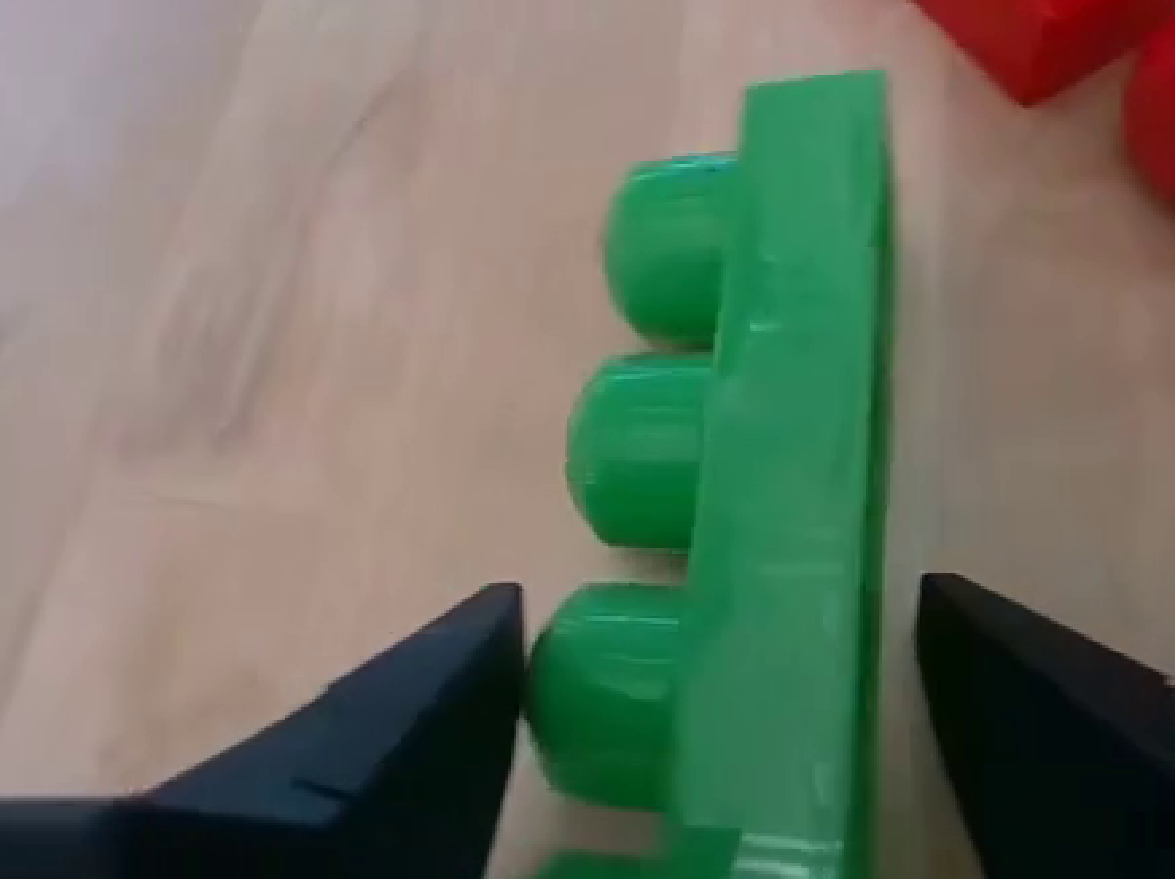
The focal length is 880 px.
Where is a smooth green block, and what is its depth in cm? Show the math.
Location: (638, 417)
Endpoints: (623, 543), (645, 356)
Apparent span = √((645 − 623)² + (543 − 356)²) = 188 px
Real span ≈ 2.3 cm
Depth = focal length × real span / apparent span = 880 × 2.3 / 188 = 10.8 cm
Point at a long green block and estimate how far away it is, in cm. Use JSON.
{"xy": [703, 678], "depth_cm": 8.4}
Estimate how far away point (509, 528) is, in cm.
13.3
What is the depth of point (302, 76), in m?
0.177
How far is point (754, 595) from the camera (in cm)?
8.6
